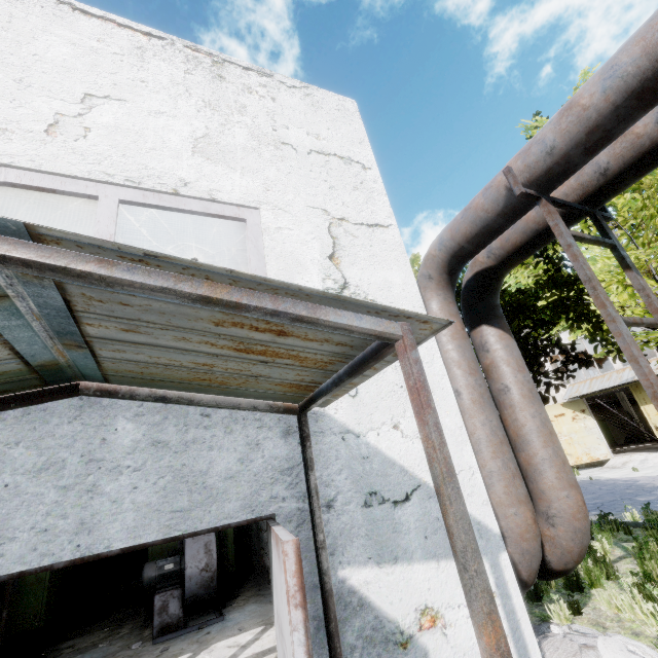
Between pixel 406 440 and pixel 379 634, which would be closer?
pixel 379 634

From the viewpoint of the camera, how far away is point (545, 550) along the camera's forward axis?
4148 mm

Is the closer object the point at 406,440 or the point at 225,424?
the point at 225,424

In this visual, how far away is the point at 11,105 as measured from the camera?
9.61ft

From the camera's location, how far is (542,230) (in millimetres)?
4336

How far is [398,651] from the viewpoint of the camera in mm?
2234

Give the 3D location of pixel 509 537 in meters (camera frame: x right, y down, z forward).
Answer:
(1.98, 2.29, 3.61)

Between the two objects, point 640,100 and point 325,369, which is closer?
point 325,369

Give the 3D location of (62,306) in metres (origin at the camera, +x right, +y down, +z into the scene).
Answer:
(-1.08, -0.09, 1.33)

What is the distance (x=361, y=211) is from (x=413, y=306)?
1434mm

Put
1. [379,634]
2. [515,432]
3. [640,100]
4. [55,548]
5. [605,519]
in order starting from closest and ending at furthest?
[55,548] < [379,634] < [640,100] < [515,432] < [605,519]

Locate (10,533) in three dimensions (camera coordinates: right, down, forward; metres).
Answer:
(-1.72, 1.10, 1.78)

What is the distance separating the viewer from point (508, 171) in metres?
3.53

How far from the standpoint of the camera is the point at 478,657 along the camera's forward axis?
7.92ft

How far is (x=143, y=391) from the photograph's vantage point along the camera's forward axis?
7.26 feet

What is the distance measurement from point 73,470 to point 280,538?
1483 millimetres

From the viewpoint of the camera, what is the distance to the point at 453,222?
4359 millimetres

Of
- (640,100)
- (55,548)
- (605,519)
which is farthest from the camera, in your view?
(605,519)

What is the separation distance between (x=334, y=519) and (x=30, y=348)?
217 cm

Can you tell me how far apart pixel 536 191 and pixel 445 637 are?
13.5ft

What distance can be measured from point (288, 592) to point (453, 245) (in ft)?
13.8

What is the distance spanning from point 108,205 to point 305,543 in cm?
321

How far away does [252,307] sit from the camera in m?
1.20
